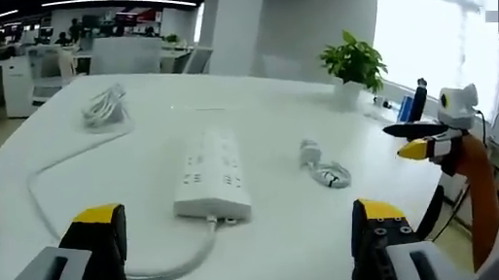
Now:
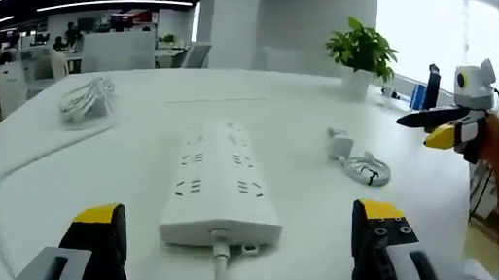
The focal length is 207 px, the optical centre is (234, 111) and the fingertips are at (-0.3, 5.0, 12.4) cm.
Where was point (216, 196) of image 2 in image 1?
[210, 185]
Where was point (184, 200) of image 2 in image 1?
[189, 187]
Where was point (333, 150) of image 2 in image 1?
[303, 157]
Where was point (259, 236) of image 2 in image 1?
[236, 211]
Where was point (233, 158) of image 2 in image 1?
[224, 160]
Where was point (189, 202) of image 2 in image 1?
[192, 188]
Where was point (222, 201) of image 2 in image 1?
[214, 188]
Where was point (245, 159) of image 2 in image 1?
[232, 161]
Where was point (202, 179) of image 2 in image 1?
[201, 173]
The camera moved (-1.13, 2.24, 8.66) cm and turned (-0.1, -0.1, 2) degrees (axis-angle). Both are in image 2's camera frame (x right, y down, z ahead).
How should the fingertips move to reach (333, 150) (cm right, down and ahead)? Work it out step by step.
Same point in image 1: (303, 157)
Lens distortion: too large to triangulate
Estimated depth ~ 27.5 cm
Right of the camera ~ 14.5 cm
Down from the camera ~ 5.7 cm
From the fingertips = (right, down, depth) - fingertips = (14.5, 5.7, 27.5) - (-0.3, 5.0, 12.4) = (14.8, 0.7, 15.1) cm
Between the fingers? no
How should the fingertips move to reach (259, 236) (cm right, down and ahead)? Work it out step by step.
Same point in image 1: (236, 211)
Lens distortion: too large to triangulate
Estimated depth ~ 13.3 cm
Right of the camera ~ 1.9 cm
Down from the camera ~ 9.4 cm
From the fingertips = (right, down, depth) - fingertips = (1.9, 9.4, 13.3) - (-0.3, 5.0, 12.4) = (2.2, 4.4, 0.9) cm
Between the fingers? no
